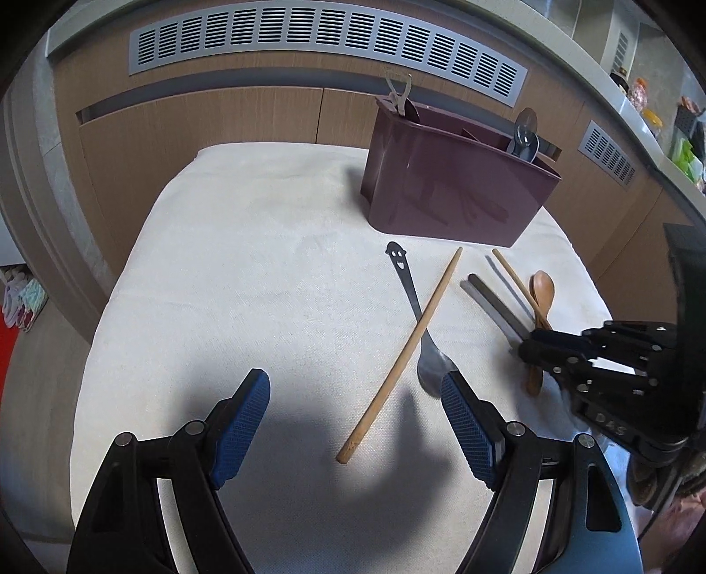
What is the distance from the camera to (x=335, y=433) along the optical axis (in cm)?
12.8

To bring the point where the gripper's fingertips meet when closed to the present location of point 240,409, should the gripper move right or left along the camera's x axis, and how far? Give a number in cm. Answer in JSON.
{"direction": "left", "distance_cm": 3.9}

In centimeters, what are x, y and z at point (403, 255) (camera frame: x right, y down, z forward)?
(4.2, -3.6, 22.1)

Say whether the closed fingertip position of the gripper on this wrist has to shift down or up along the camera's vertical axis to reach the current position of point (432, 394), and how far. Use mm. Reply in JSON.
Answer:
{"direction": "down", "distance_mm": 22}

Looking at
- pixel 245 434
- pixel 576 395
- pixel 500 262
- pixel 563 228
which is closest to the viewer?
pixel 245 434

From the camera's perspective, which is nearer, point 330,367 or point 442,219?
point 330,367

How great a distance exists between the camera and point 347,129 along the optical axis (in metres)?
0.334

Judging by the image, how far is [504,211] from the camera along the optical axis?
0.222 m

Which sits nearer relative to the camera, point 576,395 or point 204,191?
point 576,395

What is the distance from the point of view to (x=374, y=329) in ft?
0.561

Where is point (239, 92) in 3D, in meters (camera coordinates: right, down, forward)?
(-0.154, -0.279, 0.263)

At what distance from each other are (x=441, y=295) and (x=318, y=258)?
9.6cm

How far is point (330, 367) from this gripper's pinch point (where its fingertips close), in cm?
2.5

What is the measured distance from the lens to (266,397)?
106mm

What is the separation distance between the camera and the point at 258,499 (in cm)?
9.8

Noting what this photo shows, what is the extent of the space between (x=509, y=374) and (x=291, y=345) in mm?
152

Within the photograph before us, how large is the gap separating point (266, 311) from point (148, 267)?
0.360ft

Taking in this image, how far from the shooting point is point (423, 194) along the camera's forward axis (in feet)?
0.662

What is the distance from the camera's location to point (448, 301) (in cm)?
19.9

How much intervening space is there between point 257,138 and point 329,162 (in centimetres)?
12.9

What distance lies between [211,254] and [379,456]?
178 millimetres

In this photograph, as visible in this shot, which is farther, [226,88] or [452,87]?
[452,87]

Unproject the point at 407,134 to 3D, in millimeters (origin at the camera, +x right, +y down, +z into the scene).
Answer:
(37, -113, 160)

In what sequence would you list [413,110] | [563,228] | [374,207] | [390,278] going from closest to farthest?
[413,110] < [390,278] < [374,207] < [563,228]

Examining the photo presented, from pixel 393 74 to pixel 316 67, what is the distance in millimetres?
102

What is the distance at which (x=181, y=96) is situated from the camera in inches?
9.49

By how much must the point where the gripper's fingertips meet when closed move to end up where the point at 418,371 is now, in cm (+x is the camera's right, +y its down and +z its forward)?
(4.0, 1.0, 2.7)
